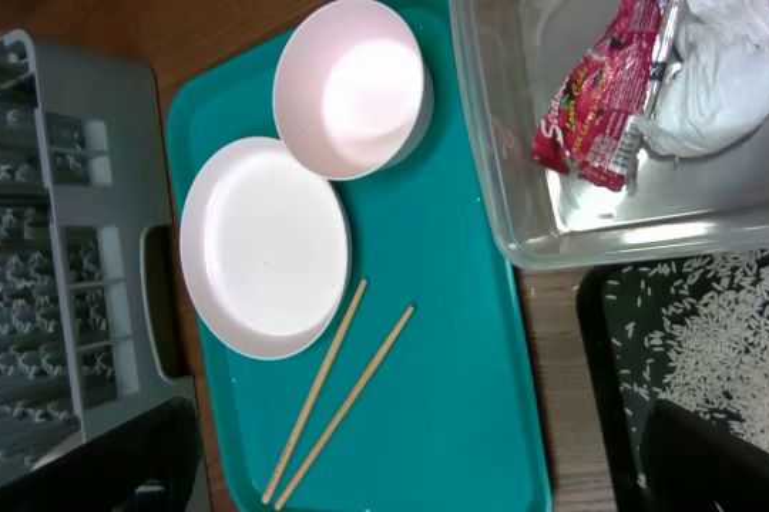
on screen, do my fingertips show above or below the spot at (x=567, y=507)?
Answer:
above
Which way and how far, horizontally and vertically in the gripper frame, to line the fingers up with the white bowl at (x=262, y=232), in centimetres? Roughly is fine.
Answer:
left by 14 cm and down by 8 cm
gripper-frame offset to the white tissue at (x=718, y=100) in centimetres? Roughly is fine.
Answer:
right by 15 cm, up by 5 cm and forward by 17 cm
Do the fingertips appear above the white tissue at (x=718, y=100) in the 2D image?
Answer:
no
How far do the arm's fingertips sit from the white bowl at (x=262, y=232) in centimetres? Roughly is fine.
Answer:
around 34 cm
